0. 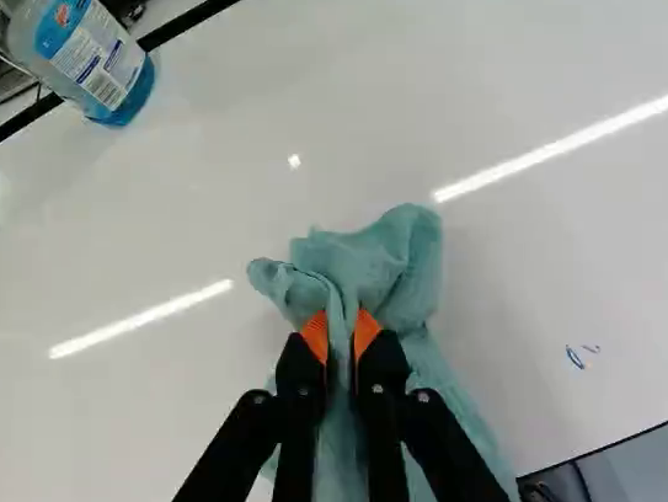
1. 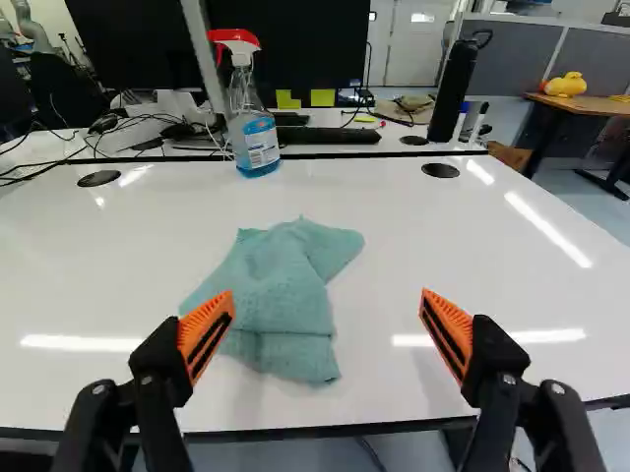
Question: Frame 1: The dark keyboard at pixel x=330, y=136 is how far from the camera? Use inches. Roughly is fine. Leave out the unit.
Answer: 28

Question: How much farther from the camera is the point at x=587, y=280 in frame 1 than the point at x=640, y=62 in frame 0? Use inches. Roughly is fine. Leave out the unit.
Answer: 2

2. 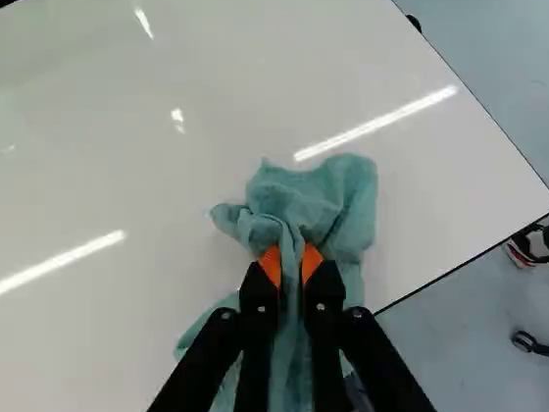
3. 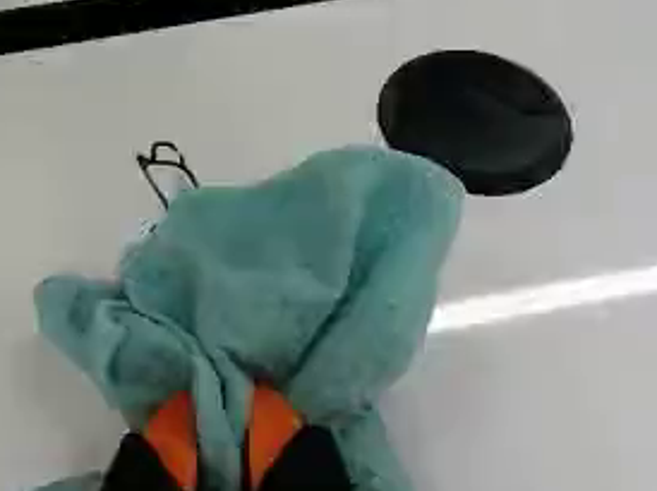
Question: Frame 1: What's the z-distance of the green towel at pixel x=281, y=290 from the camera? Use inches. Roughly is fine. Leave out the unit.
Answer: 9

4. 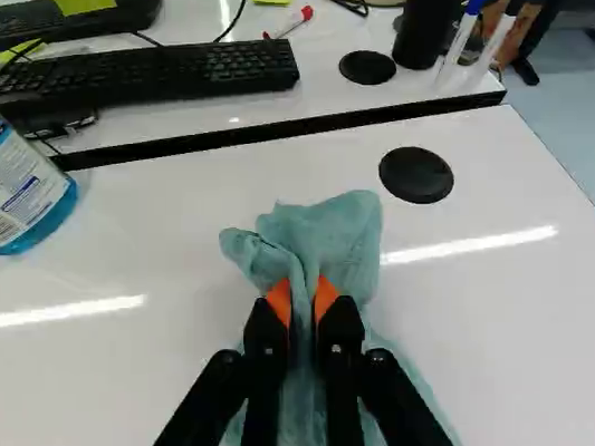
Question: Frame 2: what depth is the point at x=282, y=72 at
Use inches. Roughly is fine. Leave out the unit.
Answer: 11

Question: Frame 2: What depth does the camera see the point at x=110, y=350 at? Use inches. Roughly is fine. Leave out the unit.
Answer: 8

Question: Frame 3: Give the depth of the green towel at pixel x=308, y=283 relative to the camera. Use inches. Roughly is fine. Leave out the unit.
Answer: 7

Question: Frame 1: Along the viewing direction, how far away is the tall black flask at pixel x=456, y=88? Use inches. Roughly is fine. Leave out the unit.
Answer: 25

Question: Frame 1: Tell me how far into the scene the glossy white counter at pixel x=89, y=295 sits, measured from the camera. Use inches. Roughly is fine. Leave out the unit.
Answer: 11

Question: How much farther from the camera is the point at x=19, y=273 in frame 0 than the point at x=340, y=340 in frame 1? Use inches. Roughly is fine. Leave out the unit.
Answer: 4

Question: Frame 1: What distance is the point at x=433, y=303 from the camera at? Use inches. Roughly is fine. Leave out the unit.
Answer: 6

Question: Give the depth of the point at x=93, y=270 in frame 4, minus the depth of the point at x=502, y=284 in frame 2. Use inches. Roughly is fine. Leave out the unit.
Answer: -24

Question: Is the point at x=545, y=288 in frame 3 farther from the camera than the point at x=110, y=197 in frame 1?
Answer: Nope.

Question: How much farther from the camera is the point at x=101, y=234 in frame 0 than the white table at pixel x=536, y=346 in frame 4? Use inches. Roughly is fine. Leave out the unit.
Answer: 4

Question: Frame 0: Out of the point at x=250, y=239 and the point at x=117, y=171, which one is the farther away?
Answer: point at x=117, y=171

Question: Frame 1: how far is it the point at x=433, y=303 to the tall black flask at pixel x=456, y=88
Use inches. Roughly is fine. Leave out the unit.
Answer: 29

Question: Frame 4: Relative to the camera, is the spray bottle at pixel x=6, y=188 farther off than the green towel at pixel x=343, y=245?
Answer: Yep.

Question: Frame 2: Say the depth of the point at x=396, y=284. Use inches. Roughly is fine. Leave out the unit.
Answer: 8

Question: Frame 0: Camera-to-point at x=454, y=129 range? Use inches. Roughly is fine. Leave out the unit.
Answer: 11

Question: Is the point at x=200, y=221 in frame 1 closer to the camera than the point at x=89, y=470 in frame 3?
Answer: Nope.

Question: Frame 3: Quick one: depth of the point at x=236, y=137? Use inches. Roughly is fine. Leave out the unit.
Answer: 11

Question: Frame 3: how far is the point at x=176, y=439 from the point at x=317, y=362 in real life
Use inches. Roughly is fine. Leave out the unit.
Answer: 2

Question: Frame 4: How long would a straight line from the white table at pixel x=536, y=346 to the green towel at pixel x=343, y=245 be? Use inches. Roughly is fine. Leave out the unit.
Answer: 9

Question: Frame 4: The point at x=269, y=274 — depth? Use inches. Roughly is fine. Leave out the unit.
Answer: 6

